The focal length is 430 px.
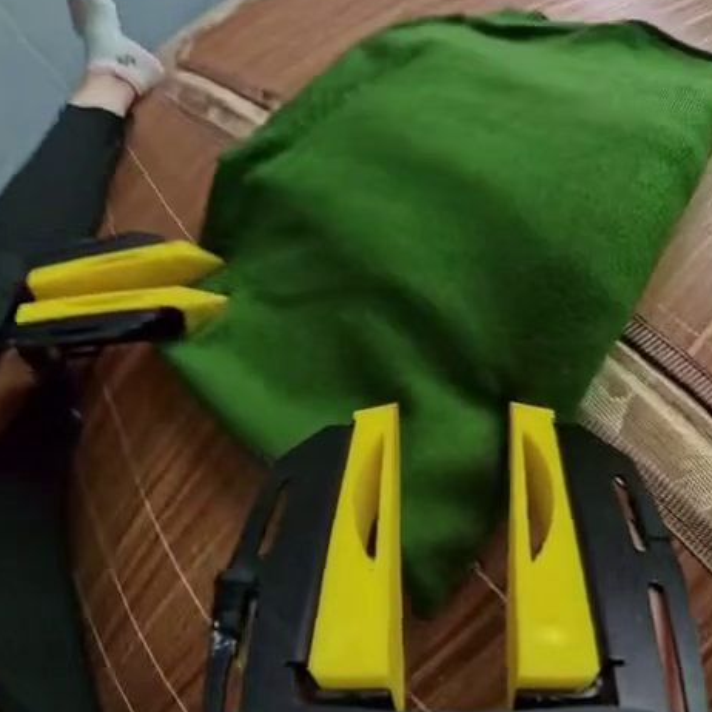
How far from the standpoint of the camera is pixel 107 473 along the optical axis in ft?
0.904

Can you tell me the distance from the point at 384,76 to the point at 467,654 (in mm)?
321

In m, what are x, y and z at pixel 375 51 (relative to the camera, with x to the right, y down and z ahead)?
(0.002, -0.214, 0.269)

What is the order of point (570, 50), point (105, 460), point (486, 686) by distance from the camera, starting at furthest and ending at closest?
point (105, 460)
point (570, 50)
point (486, 686)

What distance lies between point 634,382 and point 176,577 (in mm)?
256

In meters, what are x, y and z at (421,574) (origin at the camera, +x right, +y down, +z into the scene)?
(0.022, 0.081, 0.147)

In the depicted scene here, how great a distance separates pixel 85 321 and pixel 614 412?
0.261m

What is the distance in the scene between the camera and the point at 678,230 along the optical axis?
0.585 ft

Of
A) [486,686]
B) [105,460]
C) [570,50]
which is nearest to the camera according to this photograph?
[486,686]

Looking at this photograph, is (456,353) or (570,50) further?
(570,50)

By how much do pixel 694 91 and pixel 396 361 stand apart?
226 mm

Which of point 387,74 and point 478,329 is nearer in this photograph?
point 478,329

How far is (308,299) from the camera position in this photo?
0.207 metres

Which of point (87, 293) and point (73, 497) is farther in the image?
point (73, 497)

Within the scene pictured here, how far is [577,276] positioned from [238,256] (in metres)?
0.184

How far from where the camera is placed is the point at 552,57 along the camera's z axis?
214mm

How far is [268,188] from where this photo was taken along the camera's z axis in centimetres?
24.2

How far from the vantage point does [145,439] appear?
10.35 inches

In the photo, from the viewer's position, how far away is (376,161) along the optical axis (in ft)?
0.702

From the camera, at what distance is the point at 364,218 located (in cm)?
20.1

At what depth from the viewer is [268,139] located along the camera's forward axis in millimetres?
259

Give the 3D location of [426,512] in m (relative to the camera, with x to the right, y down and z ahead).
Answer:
(0.026, 0.059, 0.155)

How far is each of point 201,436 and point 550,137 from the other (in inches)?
9.27
